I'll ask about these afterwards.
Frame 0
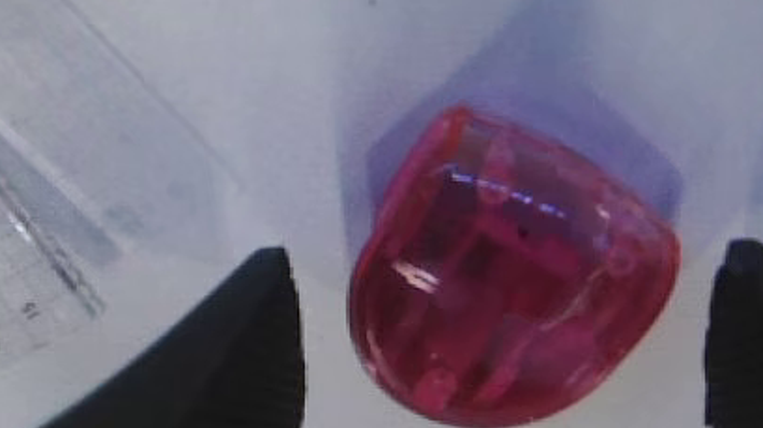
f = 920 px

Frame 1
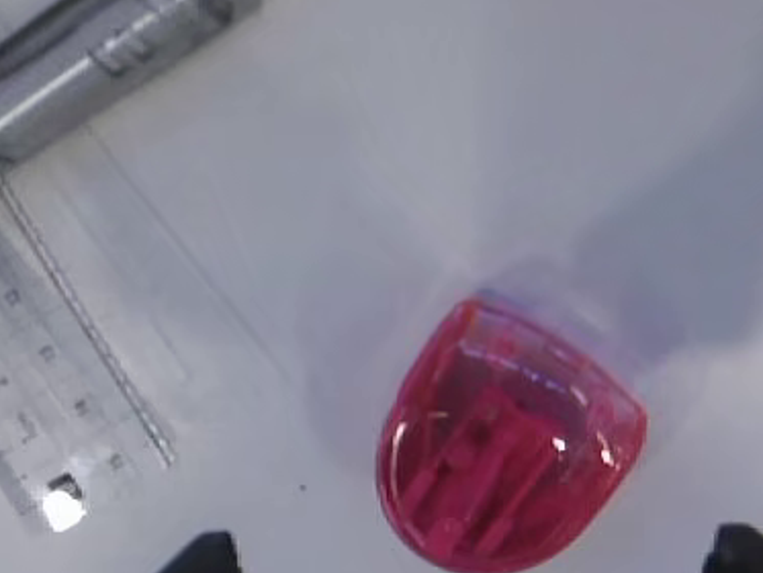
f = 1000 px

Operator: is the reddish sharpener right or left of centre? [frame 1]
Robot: right
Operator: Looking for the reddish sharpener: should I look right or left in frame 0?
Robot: right
